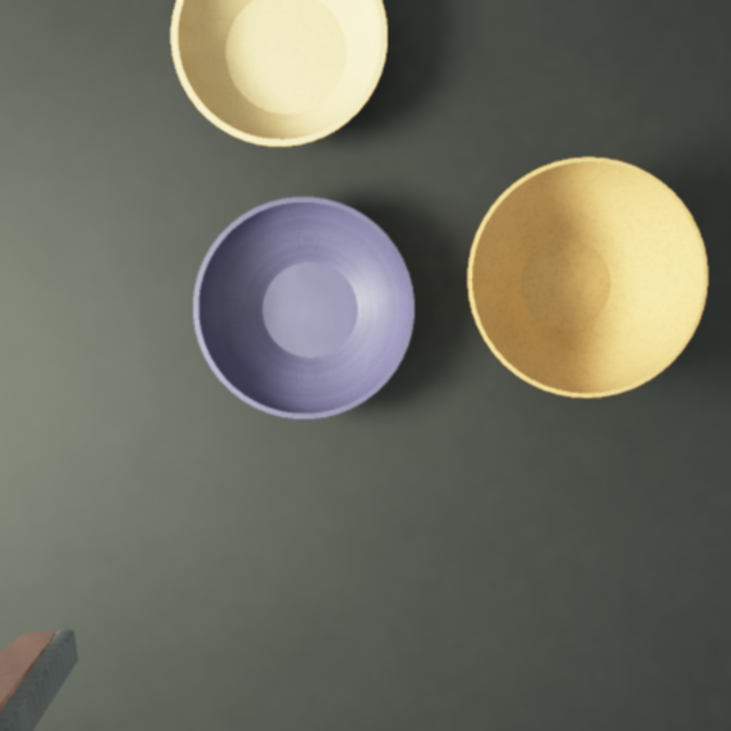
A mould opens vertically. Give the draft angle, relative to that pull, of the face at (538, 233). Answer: about 40 degrees
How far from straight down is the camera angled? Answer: about 4 degrees
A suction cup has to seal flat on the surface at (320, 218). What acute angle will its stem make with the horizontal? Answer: about 41 degrees
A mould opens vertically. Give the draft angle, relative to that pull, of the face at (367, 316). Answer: about 57 degrees
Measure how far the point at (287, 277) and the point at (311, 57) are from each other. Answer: about 10.2 centimeters
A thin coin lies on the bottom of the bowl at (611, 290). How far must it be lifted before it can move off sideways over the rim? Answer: about 4.7 centimeters
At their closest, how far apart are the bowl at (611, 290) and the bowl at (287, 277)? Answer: about 2.9 centimeters
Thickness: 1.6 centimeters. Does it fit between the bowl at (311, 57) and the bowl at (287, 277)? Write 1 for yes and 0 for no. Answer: 1
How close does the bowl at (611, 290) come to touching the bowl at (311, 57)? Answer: about 7.5 centimeters
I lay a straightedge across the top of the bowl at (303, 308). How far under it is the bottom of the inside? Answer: about 2.4 centimeters
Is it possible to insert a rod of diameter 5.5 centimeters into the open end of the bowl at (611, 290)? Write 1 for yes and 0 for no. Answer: 1
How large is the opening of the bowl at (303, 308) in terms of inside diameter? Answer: about 9.4 centimeters
